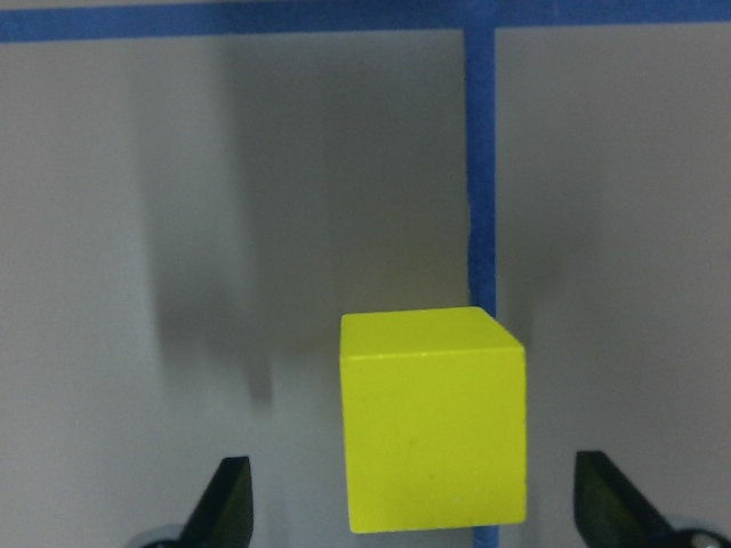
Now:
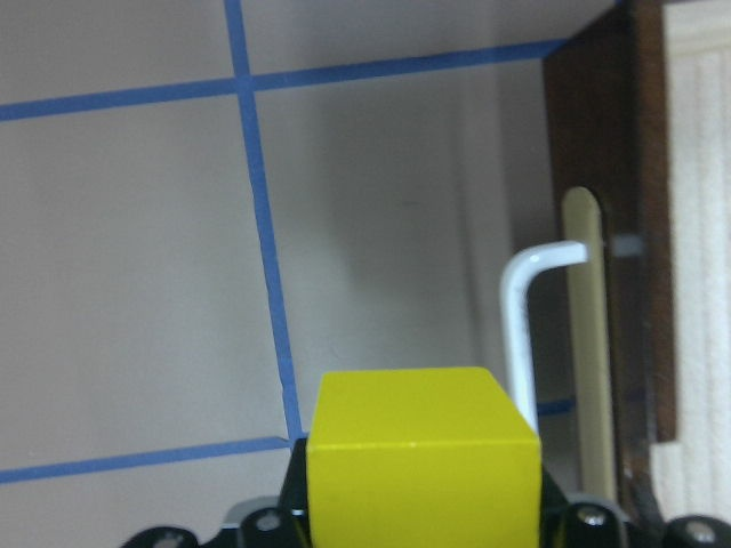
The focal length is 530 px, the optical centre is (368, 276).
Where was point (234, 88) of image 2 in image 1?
[464, 19]
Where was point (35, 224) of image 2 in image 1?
[56, 248]
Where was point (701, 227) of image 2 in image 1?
out of view
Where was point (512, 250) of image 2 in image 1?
out of view
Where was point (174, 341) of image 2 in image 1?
[291, 476]
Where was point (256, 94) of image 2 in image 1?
[498, 31]
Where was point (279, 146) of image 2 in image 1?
[526, 136]
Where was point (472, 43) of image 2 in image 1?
out of view
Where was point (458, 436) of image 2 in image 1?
moved
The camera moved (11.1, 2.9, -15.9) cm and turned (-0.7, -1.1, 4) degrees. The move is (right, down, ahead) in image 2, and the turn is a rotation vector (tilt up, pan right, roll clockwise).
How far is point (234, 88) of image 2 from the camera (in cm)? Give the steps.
In image 1: (464, 19)
Lens distortion: small
Without the rotation = (464, 19) rotated by (0.7, 1.1, -4) degrees = (457, 4)
Shift in x = 457 - 234 = 223 px
Pixels from centre = 457 - 368 = 89 px
Depth = (focal length * move right - pixels from centre * move ahead) / shift = (530 * 11.1 - 89 * (-15.9)) / 223 = (5883 - (-1415.1)) / 223 = 7298.1 / 223 = 32.7 cm
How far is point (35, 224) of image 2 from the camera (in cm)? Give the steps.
In image 1: (56, 248)
Lens distortion: small
Without the rotation = (56, 248) rotated by (0.7, 1.1, -4) degrees = (68, 263)
Shift in y = 263 - 224 = 39 px
Pixels from centre = 263 - 276 = -13 px
Depth = (focal length * move down - pixels from centre * move ahead) / shift = (530 * 2.9 - (-13) * (-15.9)) / 39 = (1537 - 206.7) / 39 = 1330.3 / 39 = 34.1 cm
